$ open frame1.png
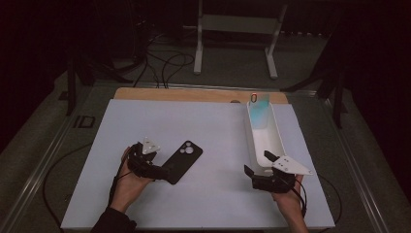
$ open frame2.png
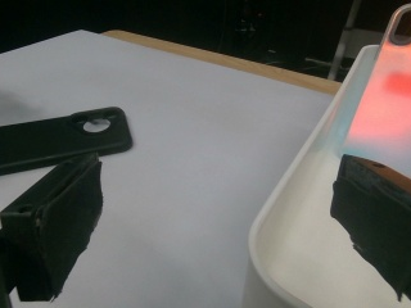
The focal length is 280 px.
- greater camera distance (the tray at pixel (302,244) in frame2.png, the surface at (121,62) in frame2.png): surface at (121,62) in frame2.png
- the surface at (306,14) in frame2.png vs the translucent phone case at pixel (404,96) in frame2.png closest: translucent phone case at pixel (404,96) in frame2.png
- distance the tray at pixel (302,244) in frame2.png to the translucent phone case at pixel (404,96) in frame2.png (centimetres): 16.8
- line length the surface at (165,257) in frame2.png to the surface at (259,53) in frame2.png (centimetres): 205.2
